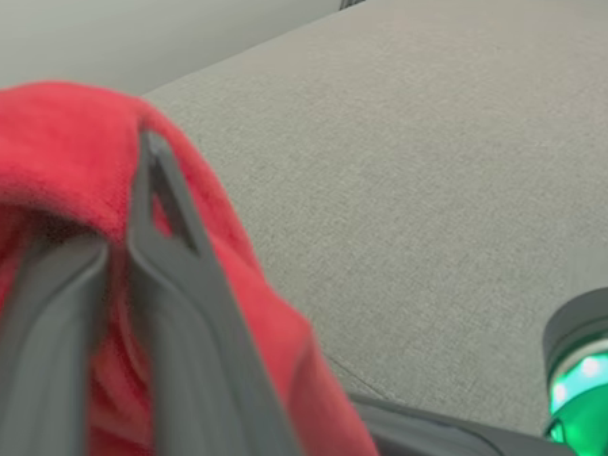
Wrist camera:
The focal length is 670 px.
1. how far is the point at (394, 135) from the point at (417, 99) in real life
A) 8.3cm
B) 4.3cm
A
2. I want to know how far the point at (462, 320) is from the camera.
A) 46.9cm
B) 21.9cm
A
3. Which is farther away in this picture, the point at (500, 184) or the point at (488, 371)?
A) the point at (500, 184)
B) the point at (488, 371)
A
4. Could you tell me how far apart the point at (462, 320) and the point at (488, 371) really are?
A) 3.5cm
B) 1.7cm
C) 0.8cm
A
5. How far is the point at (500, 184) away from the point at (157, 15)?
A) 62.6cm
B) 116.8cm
A
